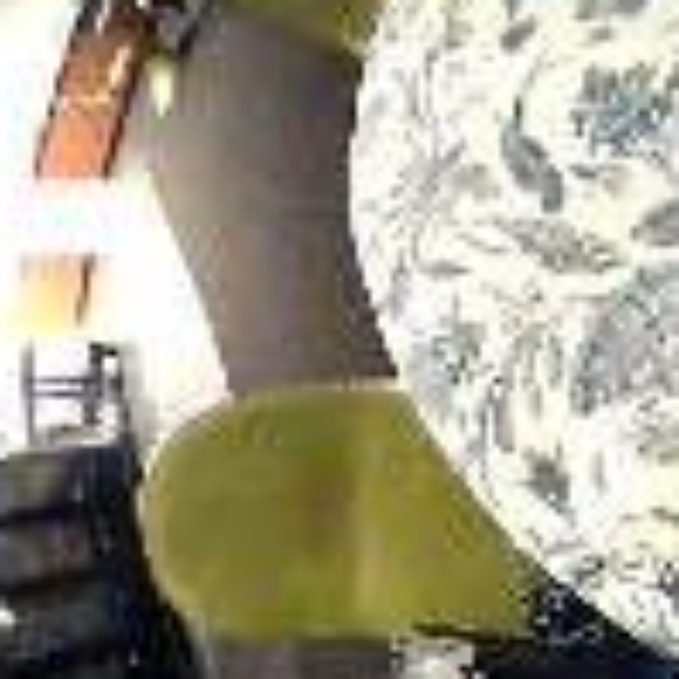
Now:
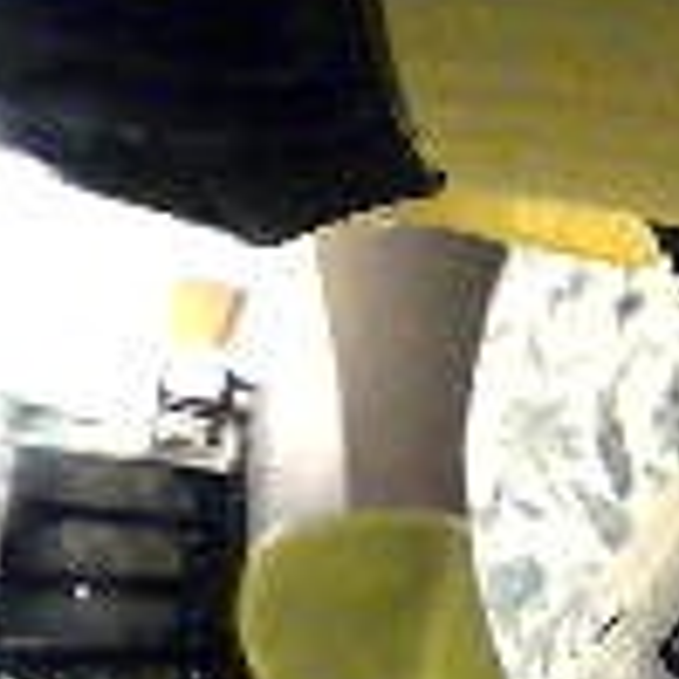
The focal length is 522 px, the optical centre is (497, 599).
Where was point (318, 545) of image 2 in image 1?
[214, 441]
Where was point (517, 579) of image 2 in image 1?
[447, 353]
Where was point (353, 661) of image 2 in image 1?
[284, 559]
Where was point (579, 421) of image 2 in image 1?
[484, 159]
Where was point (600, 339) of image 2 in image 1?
[490, 71]
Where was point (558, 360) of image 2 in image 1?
[447, 110]
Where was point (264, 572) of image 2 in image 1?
[162, 485]
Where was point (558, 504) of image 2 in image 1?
[479, 249]
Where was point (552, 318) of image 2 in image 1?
[430, 78]
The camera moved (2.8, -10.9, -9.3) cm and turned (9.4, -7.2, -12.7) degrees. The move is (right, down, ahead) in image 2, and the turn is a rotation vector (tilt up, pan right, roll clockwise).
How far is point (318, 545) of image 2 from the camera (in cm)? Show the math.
In image 1: (214, 441)
Lens distortion: too large to triangulate
Depth: about 96.4 cm
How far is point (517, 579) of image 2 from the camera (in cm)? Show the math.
In image 1: (447, 353)
Lens distortion: too large to triangulate
Depth: about 50.8 cm
